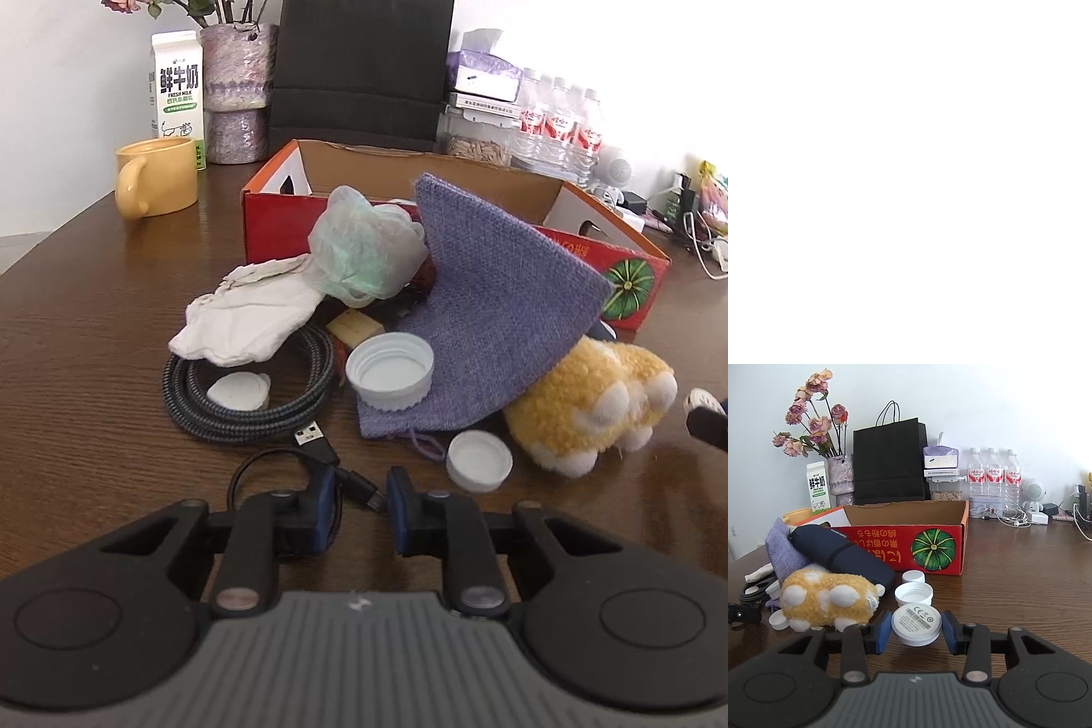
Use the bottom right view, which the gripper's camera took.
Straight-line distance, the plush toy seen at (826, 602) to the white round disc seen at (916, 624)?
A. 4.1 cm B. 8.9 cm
B
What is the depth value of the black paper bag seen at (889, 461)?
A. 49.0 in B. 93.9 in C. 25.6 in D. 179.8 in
C
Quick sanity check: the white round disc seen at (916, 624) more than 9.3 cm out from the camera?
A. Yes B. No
A
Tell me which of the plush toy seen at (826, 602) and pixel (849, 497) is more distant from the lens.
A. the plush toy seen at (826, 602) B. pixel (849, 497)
B
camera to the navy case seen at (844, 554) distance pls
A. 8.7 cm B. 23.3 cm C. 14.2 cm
B
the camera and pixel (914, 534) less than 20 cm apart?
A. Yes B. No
B
